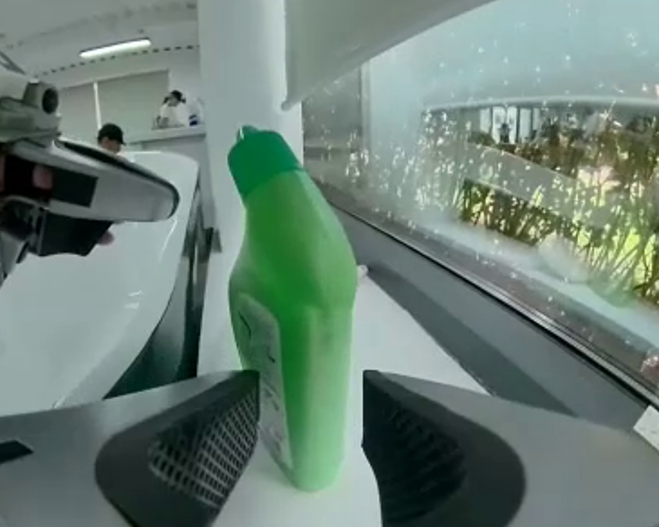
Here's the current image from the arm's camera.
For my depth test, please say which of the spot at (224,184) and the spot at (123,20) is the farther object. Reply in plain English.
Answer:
The more distant is the spot at (123,20).
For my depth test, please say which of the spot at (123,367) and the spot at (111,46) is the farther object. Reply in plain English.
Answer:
The more distant is the spot at (111,46).
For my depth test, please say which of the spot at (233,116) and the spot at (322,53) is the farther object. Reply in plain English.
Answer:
The more distant is the spot at (233,116).
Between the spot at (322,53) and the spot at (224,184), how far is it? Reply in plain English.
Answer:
Estimated: 347 mm.
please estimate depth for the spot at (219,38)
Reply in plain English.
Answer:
The depth is 415 mm.
